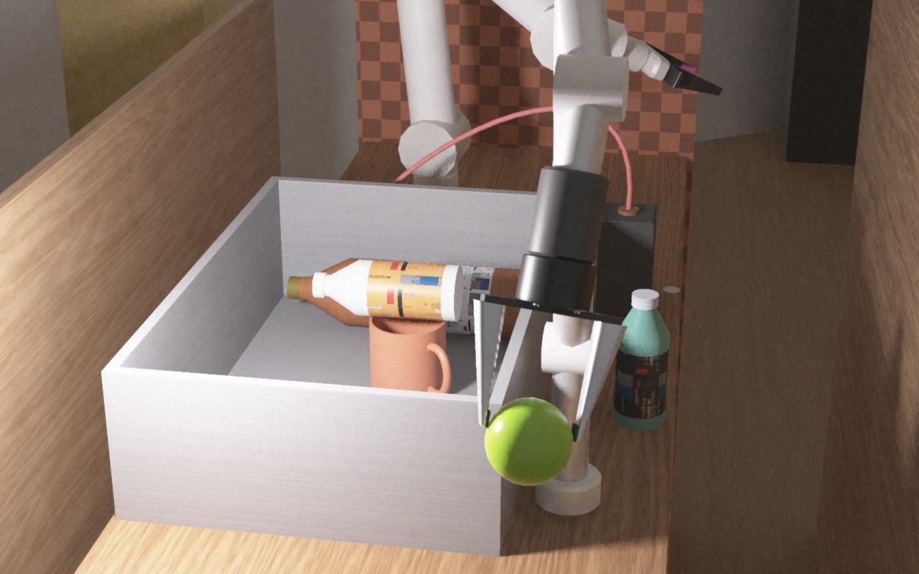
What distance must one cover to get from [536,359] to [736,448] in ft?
5.328

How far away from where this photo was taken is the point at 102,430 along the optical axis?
201.6cm

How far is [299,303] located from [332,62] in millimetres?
2546

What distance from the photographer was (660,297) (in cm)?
213.2

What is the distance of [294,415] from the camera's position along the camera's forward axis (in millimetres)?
1516

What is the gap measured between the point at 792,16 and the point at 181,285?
373.4 cm

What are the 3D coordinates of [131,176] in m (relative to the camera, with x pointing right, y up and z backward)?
(-0.437, 0.148, -2.065)

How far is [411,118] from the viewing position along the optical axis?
229.8 cm

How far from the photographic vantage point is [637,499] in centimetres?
164.0

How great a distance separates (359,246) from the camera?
2.082 m

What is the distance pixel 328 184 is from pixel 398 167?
593mm

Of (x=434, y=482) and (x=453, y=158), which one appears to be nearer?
(x=434, y=482)

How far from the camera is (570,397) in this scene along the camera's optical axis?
5.134 feet

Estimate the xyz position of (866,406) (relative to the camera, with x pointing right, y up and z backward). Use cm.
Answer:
(61.2, -18.0, -233.7)

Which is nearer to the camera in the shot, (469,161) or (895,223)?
(895,223)

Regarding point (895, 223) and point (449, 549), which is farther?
point (895, 223)

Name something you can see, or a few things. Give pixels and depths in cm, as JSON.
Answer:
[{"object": "mug", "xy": [409, 354], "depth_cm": 178.5}]

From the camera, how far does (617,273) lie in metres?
2.047
